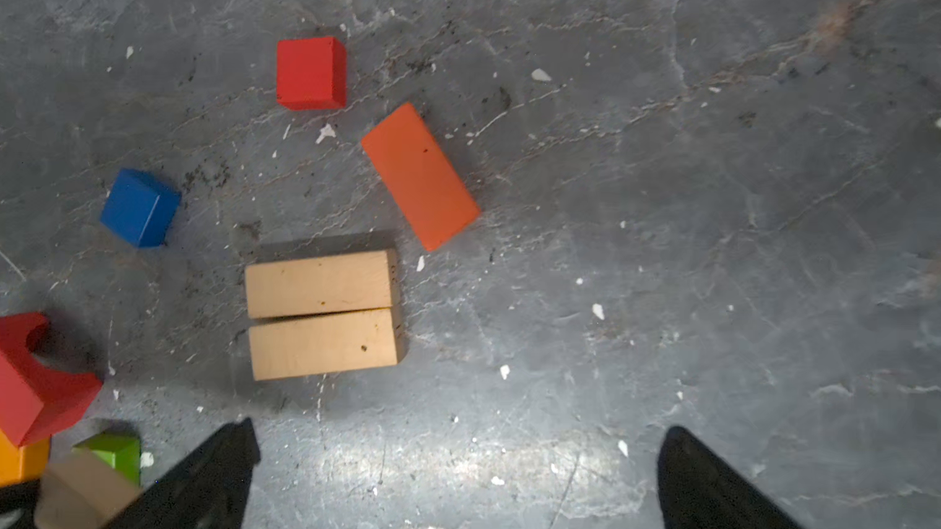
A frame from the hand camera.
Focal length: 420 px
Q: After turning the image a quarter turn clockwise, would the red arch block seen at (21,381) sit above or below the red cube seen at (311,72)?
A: above
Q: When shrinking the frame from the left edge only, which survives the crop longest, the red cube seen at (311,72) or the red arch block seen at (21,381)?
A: the red cube
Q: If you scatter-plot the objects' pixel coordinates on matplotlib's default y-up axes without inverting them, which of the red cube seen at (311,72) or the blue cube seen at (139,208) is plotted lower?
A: the red cube
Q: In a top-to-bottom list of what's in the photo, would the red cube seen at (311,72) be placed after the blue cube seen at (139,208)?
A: no
